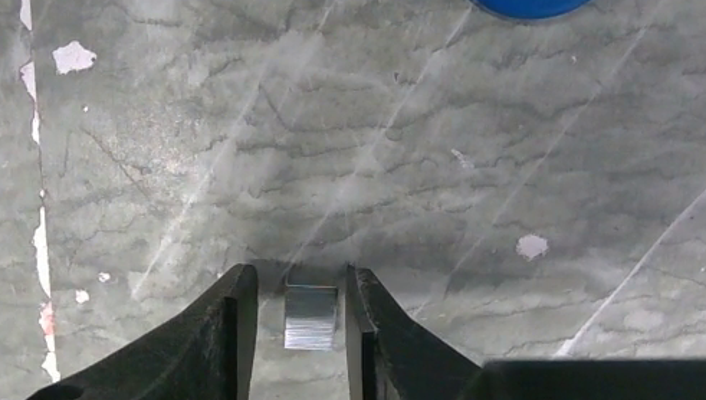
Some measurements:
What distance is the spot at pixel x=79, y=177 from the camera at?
5.5 inches
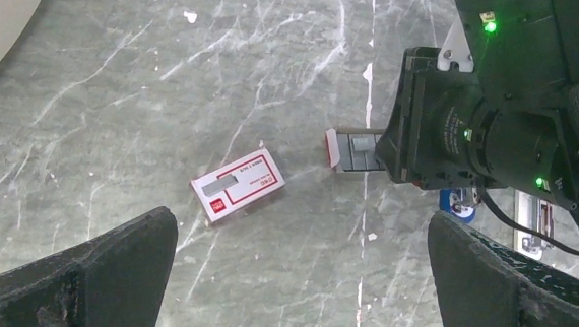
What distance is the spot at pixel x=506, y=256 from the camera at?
3.9 inches
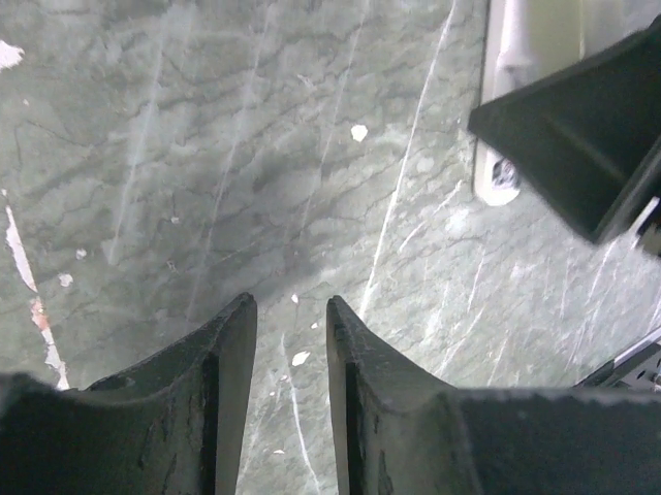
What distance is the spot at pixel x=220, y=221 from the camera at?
5.9 inches
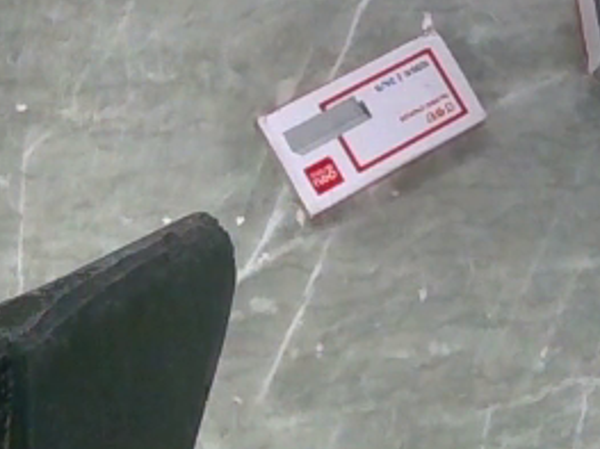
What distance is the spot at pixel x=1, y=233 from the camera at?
13.5 inches
